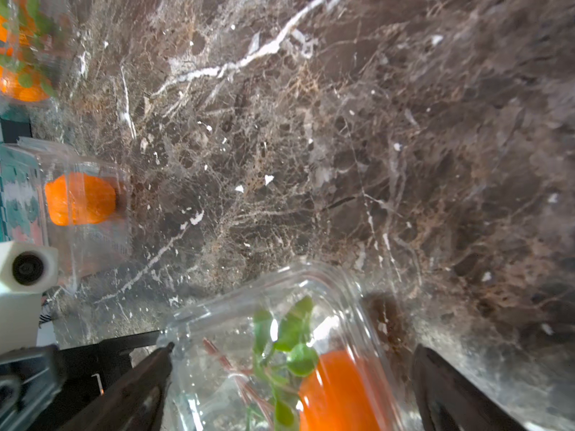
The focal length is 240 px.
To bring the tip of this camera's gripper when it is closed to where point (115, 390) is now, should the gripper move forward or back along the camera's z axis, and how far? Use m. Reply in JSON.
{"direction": "back", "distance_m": 0.025}

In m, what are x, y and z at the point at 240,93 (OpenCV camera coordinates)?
(-0.034, -0.082, 0.178)

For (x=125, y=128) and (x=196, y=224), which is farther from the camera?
(x=125, y=128)

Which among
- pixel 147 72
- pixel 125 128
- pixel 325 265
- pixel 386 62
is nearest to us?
pixel 386 62

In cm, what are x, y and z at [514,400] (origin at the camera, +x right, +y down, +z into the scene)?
(10.2, 7.8, 10.5)

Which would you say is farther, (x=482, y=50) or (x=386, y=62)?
(x=386, y=62)

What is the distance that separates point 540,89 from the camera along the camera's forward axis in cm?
9.5

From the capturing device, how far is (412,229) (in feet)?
0.404

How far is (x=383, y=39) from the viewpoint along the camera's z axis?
12.4 cm

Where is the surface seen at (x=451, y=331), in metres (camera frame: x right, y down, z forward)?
(0.081, 0.053, 0.117)

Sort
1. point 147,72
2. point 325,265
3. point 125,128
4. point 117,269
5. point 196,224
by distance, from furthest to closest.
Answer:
point 117,269 > point 125,128 > point 147,72 > point 196,224 > point 325,265

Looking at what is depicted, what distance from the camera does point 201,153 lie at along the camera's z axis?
207 mm

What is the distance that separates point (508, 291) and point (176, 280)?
0.828ft

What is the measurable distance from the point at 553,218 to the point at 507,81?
55 mm

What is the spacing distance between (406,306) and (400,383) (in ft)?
0.138

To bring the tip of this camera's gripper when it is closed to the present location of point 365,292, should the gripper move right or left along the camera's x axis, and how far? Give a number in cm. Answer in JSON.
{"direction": "right", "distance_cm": 4.3}

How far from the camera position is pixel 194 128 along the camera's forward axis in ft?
0.685

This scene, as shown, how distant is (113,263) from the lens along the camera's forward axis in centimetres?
31.7

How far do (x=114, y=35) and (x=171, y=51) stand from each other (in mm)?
106

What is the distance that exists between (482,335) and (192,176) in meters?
0.221

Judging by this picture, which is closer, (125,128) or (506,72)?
(506,72)

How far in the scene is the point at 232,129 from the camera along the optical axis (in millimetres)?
185

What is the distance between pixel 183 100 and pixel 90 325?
38.1cm

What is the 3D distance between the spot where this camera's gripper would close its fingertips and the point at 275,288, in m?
0.081

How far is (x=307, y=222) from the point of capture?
6.14 inches

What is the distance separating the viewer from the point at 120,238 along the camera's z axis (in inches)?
11.81

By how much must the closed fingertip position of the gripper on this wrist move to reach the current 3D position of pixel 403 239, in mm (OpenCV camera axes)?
(59, -41, 32)
